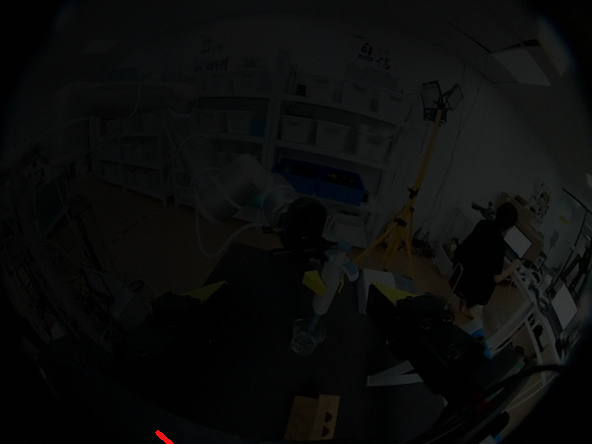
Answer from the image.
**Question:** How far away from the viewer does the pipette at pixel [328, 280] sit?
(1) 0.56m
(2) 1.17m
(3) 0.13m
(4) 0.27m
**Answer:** (4)

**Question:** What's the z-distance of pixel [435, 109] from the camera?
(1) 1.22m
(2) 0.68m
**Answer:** (1)

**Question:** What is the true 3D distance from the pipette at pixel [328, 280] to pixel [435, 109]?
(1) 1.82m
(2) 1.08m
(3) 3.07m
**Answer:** (1)

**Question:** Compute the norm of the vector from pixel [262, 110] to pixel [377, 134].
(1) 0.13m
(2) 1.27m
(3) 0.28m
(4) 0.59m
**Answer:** (2)

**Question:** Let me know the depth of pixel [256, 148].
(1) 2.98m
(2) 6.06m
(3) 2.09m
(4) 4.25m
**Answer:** (3)

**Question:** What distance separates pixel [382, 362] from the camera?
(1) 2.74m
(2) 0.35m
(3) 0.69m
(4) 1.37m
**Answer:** (2)

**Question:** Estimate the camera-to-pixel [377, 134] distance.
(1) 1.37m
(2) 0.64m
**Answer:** (1)

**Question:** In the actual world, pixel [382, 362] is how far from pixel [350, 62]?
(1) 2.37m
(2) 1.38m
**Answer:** (1)

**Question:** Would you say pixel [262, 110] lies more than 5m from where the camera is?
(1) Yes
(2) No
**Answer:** (2)

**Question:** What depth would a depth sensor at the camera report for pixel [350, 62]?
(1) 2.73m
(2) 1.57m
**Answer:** (2)

